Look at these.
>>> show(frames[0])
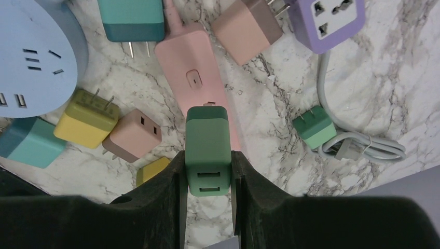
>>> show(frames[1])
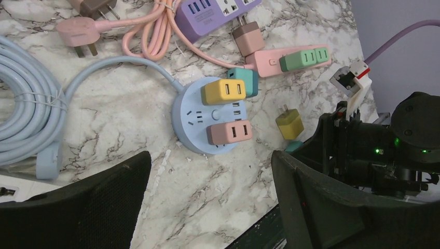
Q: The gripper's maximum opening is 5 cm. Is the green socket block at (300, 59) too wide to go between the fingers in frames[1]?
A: no
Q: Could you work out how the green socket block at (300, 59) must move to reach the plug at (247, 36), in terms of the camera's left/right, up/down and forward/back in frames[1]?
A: 8.3 cm left, then 3.8 cm up, then 0.0 cm forward
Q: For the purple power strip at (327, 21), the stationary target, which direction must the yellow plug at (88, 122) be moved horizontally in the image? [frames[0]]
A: right
